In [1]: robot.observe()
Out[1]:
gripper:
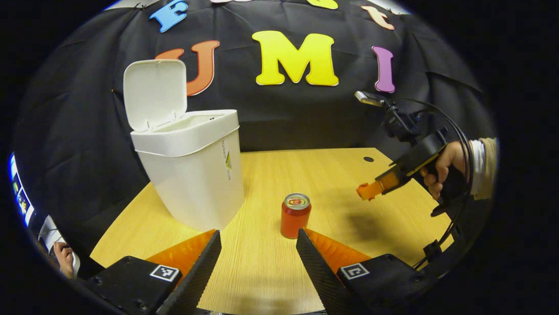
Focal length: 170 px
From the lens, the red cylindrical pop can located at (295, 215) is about 29.6 cm away.
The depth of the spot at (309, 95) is 62.0 cm.
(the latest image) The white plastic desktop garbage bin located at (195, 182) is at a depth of 26.0 cm.
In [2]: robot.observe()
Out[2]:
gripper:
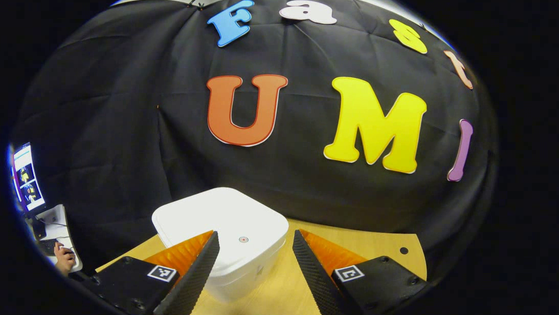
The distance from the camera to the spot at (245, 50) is 49.3 cm.
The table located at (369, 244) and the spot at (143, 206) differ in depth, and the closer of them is the table located at (369, 244).
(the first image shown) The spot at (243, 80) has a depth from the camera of 56.8 cm.
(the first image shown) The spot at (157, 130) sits 29.5 cm from the camera.
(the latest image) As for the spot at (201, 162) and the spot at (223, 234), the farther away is the spot at (201, 162).
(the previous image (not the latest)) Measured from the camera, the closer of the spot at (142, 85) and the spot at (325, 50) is the spot at (142, 85).
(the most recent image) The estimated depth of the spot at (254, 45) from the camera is 48.4 cm.
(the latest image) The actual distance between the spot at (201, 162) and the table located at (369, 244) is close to 78.3 cm.
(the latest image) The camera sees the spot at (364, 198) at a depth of 49.6 cm.
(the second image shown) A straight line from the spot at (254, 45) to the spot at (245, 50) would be 4.3 cm long.
